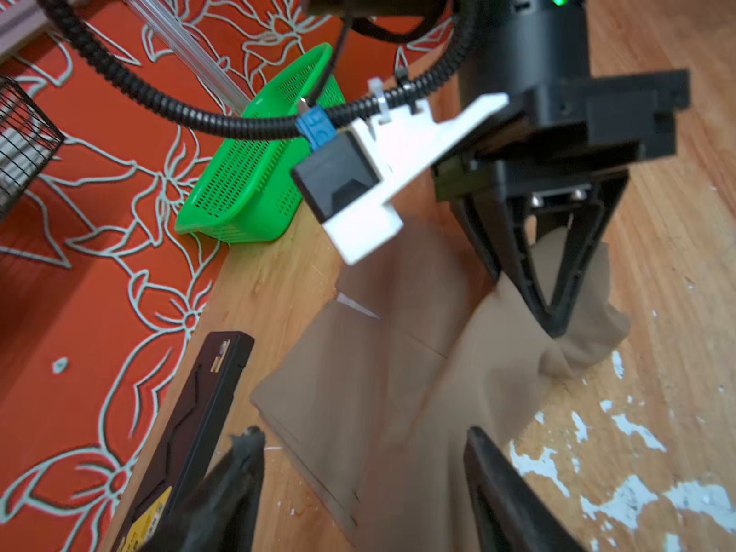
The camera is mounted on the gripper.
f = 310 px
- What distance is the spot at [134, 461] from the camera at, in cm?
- About 46.0 cm from the camera.
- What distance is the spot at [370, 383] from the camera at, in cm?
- About 27.0 cm from the camera.
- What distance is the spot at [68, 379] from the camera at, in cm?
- About 42.1 cm from the camera.
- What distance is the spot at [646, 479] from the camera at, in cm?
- About 15.3 cm from the camera.
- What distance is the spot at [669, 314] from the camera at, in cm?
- About 17.5 cm from the camera.
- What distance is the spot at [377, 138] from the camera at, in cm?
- About 12.1 cm from the camera.
